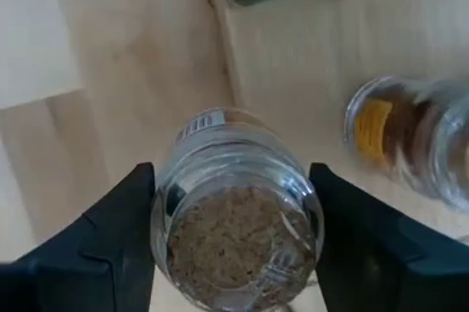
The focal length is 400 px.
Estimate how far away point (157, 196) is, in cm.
8.5
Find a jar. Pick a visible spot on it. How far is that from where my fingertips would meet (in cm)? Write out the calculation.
Where the fingertips would meet: pixel (232, 182), depth ≈ 10.9 cm
Jar: pixel (236, 224), depth ≈ 7.5 cm
Ahead = object depth - fingertip depth = 7.5 - 10.9 = -3.4 cm
Right of the fingertips ≈ -0.2 cm
Down from the fingertips ≈ 0.2 cm
Total distance = √(ahead² + right² + down²) = √((-3.4)² + (-0.2)² + 0.2²) = 3.4 cm
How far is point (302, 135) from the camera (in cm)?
16.4
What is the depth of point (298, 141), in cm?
16.4
